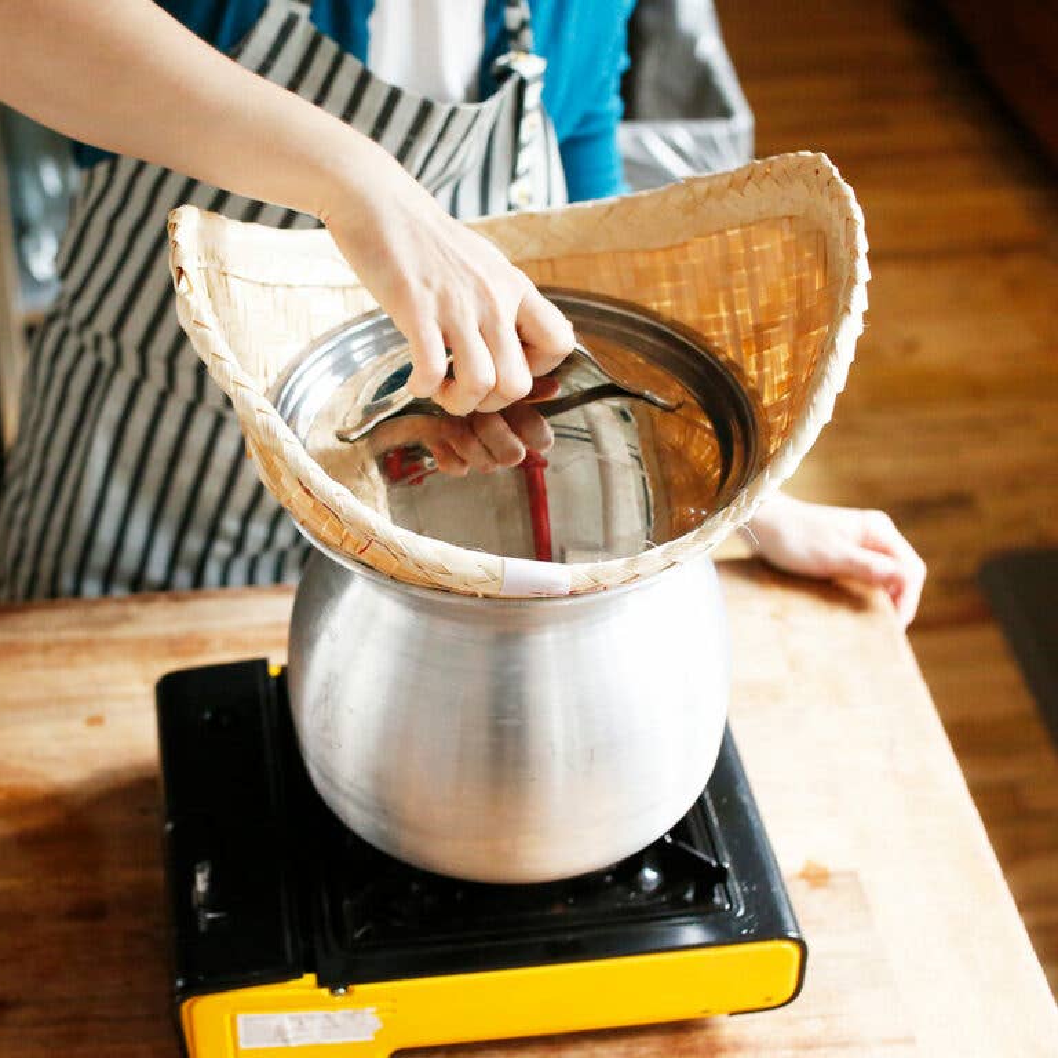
**How far from the camera would you say the stainless steel lid located at (x=594, y=463) is?**
43.8 inches

**Is point (x=259, y=602) or is the bamboo steamer basket located at (x=621, y=248) the farther one from the camera?**
point (x=259, y=602)

**Tell me the distance from the viewpoint to the black stove top located at (x=401, y=909).**
46.3 inches

**So how far is the stainless steel lid located at (x=594, y=463) from the bamboo steamer basket located at (x=621, y=248)?**
6.8 inches

**Estimate the camera's range to point (x=712, y=638).**
44.8 inches

**What's the distance to point (x=601, y=824) from the camera position?**
44.4 inches

